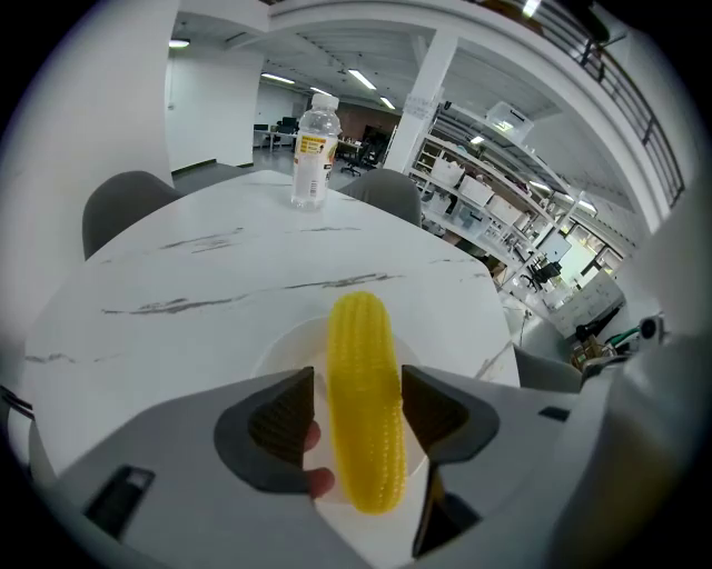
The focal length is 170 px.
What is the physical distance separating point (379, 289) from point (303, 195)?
21.4cm

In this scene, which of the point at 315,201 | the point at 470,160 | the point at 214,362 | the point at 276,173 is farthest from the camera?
the point at 470,160

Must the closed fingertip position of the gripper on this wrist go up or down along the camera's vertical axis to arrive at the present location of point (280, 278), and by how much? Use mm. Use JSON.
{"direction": "up", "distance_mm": 62}

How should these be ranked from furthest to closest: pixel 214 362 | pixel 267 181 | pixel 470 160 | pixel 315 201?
1. pixel 470 160
2. pixel 267 181
3. pixel 315 201
4. pixel 214 362

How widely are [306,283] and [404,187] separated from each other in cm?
61.3

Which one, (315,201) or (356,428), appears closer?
(356,428)

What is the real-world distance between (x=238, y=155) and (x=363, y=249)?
446.2cm

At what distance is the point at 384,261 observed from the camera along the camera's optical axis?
26.0 centimetres

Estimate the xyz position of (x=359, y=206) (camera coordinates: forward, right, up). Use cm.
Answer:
(38.5, 0.9, 19.4)

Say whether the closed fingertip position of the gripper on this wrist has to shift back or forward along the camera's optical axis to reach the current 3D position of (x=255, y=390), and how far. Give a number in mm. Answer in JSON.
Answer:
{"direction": "back", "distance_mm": 56}

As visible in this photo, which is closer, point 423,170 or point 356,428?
point 356,428

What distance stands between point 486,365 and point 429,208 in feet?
7.58

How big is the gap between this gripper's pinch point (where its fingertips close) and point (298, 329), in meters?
0.08

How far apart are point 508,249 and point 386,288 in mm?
2959

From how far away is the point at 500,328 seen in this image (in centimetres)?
23.4

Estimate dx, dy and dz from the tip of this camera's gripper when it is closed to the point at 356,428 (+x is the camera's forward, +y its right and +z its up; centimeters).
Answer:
(-3.9, -0.8, -2.0)

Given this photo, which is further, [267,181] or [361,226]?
[267,181]

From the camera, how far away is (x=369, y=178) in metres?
0.64

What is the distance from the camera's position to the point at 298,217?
28.0 centimetres

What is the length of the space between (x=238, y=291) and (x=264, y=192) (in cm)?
27.3

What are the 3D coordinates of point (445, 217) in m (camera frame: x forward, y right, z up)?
(1.958, 1.169, 0.898)

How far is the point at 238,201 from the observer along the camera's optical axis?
10.61 inches

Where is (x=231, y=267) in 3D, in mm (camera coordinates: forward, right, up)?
(175, -150, 22)

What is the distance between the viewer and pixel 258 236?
221 millimetres

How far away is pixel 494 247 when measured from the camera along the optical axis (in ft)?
6.14

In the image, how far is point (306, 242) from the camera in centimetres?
23.9

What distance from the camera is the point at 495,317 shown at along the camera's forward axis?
24.9 cm
